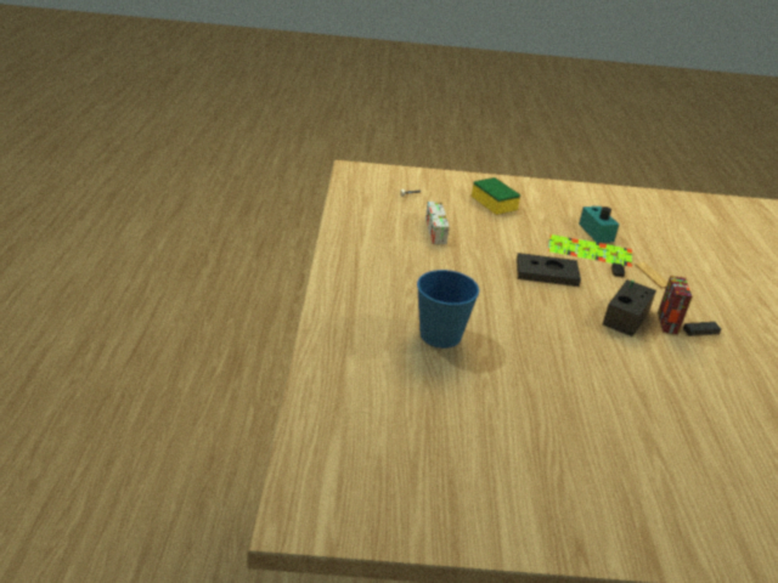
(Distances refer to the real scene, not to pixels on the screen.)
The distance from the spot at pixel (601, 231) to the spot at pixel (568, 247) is 7.2 centimeters.
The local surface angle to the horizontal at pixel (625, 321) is 90°.
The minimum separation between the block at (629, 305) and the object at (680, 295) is 1.1 centimeters.
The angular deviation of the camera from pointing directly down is 56°.
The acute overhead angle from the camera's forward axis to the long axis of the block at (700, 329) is 75°.
